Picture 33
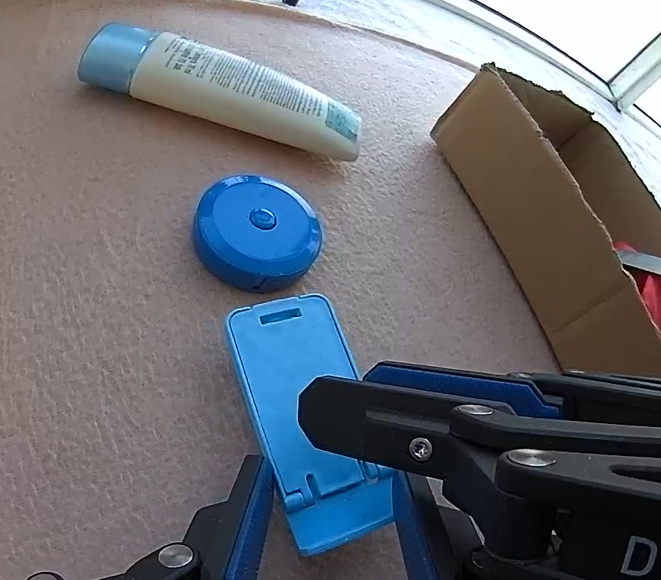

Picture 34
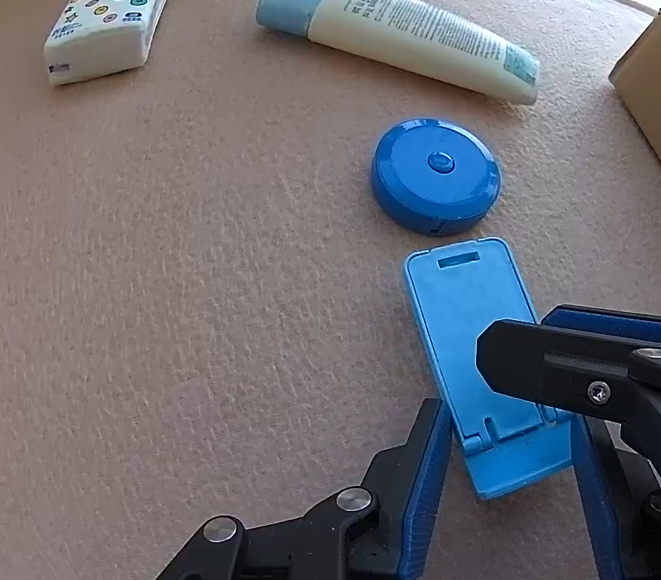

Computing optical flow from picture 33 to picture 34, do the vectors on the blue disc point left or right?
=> right
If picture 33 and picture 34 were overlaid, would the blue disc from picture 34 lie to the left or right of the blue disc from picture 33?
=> right
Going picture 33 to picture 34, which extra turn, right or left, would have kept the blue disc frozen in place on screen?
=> right
